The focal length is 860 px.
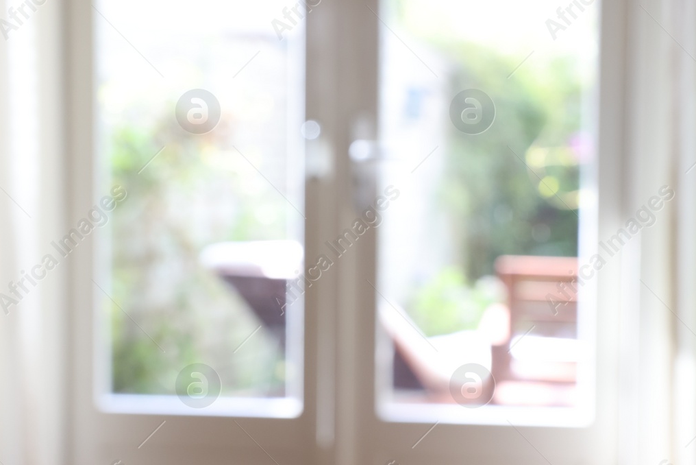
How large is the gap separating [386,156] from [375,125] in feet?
0.27

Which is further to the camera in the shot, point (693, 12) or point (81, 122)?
point (81, 122)

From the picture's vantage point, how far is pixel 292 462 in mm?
2180

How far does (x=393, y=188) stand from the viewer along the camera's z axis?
7.01ft

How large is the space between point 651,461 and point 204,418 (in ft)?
3.56

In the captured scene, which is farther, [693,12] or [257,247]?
[257,247]

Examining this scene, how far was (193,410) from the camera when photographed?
220cm

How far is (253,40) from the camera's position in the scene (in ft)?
7.05

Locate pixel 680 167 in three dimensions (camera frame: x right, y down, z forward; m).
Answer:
(0.72, -0.14, 1.88)

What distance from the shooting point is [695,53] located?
1.85 metres

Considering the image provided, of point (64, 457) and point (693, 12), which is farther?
point (64, 457)

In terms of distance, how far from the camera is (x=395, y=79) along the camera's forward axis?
2.12m

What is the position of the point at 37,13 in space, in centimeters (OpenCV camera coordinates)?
(-74, -52, 205)

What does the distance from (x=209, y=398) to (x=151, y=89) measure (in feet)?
2.64

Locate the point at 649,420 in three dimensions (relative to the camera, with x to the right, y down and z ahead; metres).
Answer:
(0.68, 0.42, 1.95)

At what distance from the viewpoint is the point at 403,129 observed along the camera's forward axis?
7.00 ft

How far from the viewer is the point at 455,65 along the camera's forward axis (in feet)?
6.90

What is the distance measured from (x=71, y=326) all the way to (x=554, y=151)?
1.30 m

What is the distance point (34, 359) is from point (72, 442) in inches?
11.6

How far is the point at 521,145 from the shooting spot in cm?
210

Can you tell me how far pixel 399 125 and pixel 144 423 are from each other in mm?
1001
